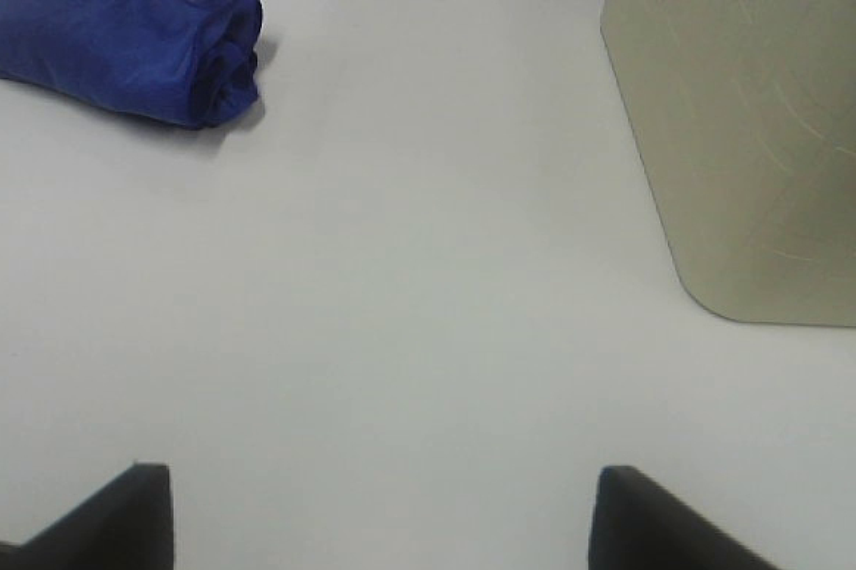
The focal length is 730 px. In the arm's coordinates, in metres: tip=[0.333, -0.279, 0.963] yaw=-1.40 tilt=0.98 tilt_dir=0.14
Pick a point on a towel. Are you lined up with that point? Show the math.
Towel: pixel (174, 62)
Spot straight below the gripper: below the picture
Offset right in the picture: about -0.112 m
Offset up in the picture: about 0.342 m
Picture right, in the arm's axes = (cos(yaw), sin(yaw)) = (cos(-1.40), sin(-1.40)) = (0.170, -0.985)
Picture up, in the arm's axes = (-sin(yaw), cos(yaw)) = (0.985, 0.170)
Move = offset right * picture right + offset up * picture up = -0.112 * (0.170, -0.985) + 0.342 * (0.985, 0.170) = (0.318, 0.168) m
Target = tip + move = (0.333, -0.279) + (0.318, 0.168) = (0.651, -0.111) m
Distance to move = sqrt(0.318^2 + 0.168^2) = 0.360 m
Lined up (within 0.02 m)? 0.360 >= 0.02, so no
